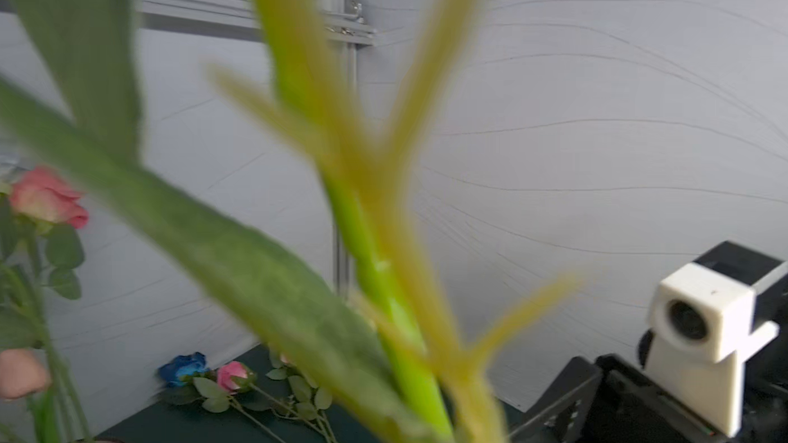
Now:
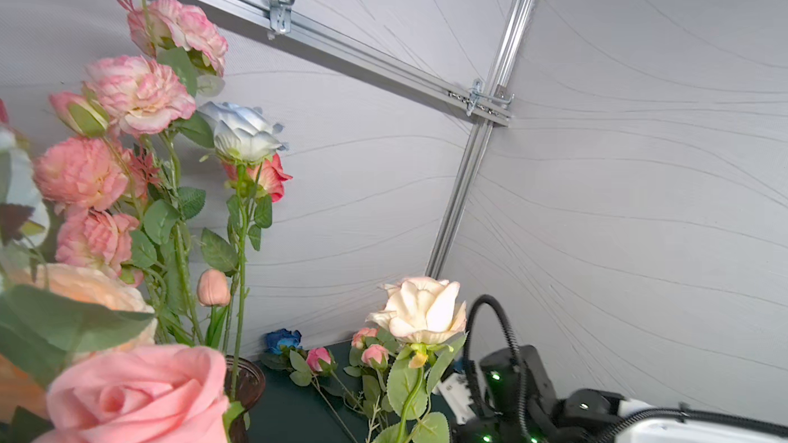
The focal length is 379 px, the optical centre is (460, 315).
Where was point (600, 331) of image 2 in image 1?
[524, 259]
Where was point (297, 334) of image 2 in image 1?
[199, 356]
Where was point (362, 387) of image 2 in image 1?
[291, 390]
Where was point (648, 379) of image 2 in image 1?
[580, 296]
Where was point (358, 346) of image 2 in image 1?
[274, 345]
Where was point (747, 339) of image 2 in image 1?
[665, 233]
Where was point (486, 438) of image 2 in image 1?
moved
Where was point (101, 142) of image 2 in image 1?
out of view
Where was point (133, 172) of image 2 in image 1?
out of view
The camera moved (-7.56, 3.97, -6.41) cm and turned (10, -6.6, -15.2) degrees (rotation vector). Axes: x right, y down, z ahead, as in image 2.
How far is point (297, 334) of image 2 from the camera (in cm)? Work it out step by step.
In image 1: (199, 356)
Lens distortion: small
With the camera's turn undone = (199, 356) rotated by (-10, 6.6, 15.2) degrees = (245, 357)
Parallax in x = 245 − 297 = -52 px
Pixels from centre = 245 − 460 = -215 px
Depth = (focal length × move right − pixels from centre × move ahead) / parallax = (379 × (-7.56) − (-215) × (-6.41)) / (-52) = (-2865.24 − 1378.15) / (-52) = -4243.39 / (-52) = 81.6 cm
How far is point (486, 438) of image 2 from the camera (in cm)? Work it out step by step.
In image 1: it moved, so can't triangulate
Depth ≈ 45.0 cm
